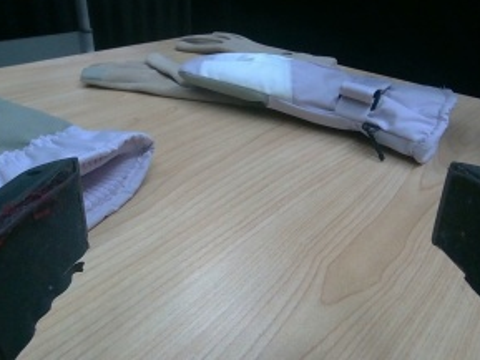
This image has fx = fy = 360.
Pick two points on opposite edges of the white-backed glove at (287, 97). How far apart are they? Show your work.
Real size: about 22.7 cm
Endpoints: (181, 76), (444, 130)
Size in the image = sqrt((444 - 181)^2 + (130 - 76)^2) = 268 px
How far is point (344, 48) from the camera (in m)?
0.615
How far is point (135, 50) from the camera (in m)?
0.545
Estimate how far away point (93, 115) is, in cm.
32.8
